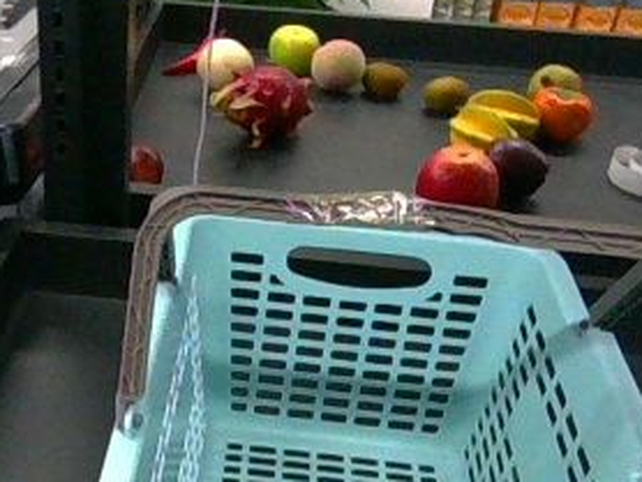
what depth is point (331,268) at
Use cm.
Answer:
71.6cm.
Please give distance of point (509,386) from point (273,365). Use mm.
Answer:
180mm.
